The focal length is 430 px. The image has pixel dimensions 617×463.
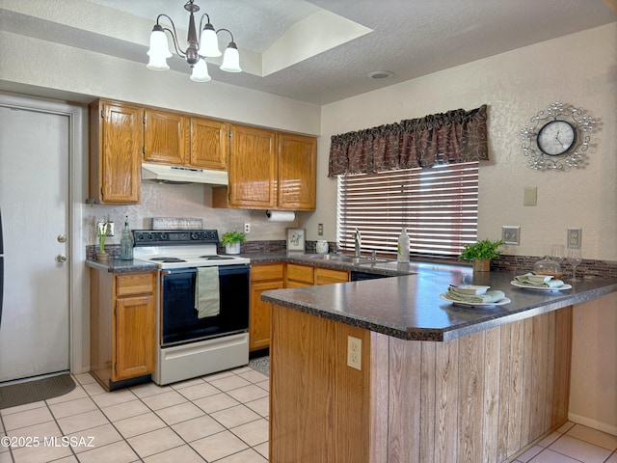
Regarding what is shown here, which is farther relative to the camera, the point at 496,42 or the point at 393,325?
the point at 496,42

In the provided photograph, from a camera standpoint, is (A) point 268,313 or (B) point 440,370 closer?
(B) point 440,370

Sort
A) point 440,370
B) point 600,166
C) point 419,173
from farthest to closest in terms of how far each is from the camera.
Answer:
point 419,173 > point 600,166 > point 440,370

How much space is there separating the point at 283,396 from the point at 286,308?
411mm

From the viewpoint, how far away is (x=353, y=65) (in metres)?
3.25

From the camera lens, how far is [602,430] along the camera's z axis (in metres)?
2.54

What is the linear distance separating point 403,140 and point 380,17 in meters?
1.27

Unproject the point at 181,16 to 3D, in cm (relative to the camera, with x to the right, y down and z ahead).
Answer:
(-91, -153, 306)

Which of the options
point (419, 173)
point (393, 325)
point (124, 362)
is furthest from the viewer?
point (419, 173)

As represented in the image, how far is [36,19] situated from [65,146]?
101 centimetres

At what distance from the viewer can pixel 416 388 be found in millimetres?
1672

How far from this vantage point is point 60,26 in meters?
2.67

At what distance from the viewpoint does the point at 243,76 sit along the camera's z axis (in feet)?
11.8

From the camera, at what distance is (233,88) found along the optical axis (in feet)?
12.5

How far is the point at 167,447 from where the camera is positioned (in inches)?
90.5

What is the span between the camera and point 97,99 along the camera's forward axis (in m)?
3.18

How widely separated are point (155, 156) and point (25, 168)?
0.92 meters

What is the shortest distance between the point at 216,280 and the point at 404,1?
2.28 meters

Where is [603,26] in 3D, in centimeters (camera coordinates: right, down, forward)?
(173, -120, 251)

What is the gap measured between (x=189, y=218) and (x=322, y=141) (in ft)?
5.20

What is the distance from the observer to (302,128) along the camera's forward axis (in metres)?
4.31

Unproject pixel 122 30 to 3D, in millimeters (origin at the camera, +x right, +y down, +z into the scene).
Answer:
(-1244, -1347, 2871)

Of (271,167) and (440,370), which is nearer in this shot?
(440,370)
